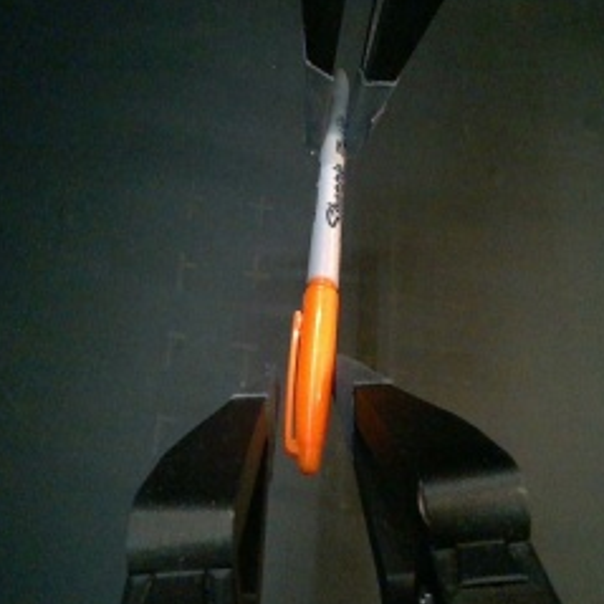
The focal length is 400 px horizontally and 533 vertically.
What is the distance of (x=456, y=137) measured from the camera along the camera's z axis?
28.3cm

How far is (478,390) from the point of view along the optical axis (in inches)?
9.34

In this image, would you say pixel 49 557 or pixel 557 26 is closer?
pixel 49 557

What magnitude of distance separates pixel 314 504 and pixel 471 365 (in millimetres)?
113

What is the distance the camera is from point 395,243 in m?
0.263

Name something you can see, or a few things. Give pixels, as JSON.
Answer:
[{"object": "orange cap", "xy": [309, 367]}]

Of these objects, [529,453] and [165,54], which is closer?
[529,453]

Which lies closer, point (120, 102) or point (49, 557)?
point (49, 557)

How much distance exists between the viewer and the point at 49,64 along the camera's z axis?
303 millimetres

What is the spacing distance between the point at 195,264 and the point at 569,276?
0.794 feet

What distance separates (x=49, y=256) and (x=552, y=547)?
0.338 meters

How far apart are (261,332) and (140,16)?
221mm

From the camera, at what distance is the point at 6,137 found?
0.942 ft

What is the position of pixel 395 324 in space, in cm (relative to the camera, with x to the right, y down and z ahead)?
(5.8, 1.1, 24.9)

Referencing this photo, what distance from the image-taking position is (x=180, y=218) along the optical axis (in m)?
0.270

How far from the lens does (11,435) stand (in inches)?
9.27

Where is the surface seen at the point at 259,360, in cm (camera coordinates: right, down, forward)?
(-2.6, 2.7, 24.2)

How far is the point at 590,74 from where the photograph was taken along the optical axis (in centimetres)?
29.3
